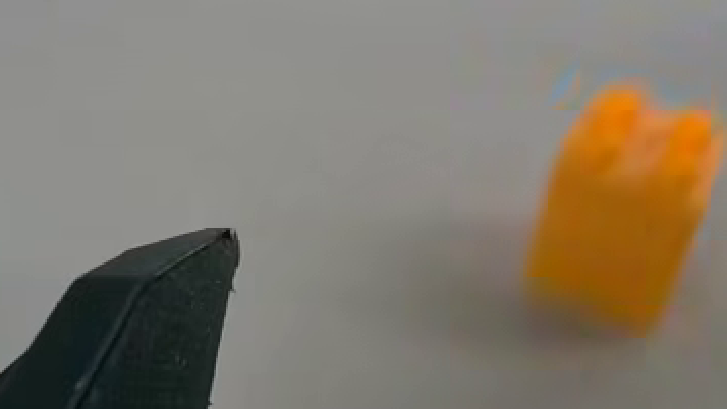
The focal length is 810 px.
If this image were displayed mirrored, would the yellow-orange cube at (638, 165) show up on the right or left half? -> Left.
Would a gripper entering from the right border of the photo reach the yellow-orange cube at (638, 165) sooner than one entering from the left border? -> Yes.
